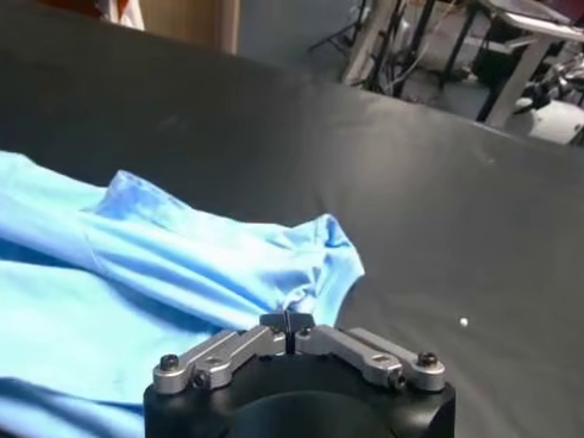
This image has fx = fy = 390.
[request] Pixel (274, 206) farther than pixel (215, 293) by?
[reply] about 8.6 cm
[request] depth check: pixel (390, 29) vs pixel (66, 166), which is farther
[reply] pixel (390, 29)
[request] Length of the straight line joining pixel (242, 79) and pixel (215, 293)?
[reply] about 36.9 cm
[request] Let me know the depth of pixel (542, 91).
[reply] about 171.8 cm
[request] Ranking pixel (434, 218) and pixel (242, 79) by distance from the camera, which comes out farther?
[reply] pixel (242, 79)
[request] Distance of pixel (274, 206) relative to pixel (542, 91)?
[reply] about 181.9 cm
